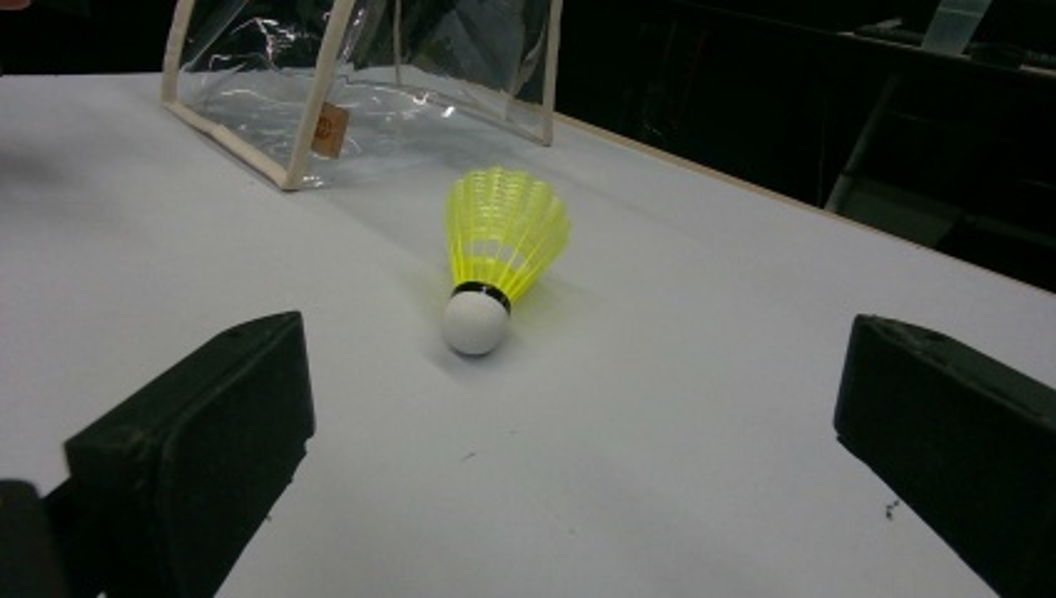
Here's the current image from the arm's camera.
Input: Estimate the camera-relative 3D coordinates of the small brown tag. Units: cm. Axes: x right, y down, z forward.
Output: (-12.1, -10.7, 33.4)
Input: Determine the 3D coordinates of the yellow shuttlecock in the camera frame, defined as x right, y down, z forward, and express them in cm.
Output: (-0.9, -3.4, 23.9)
